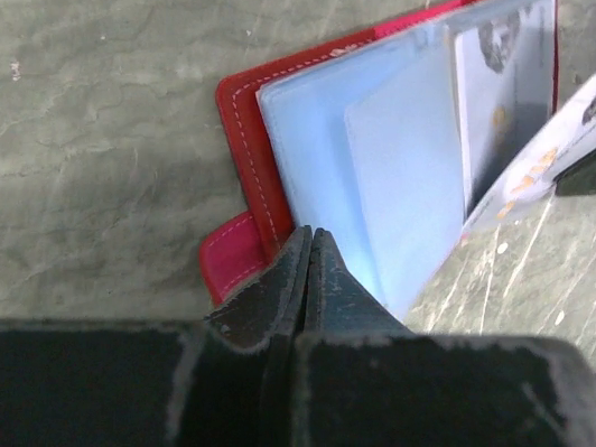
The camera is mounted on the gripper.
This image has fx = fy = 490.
Relative to the gripper, the red cover at column 242, row 245 is on the left.
From the lens, the red cover at column 242, row 245 is about 152 millimeters away.
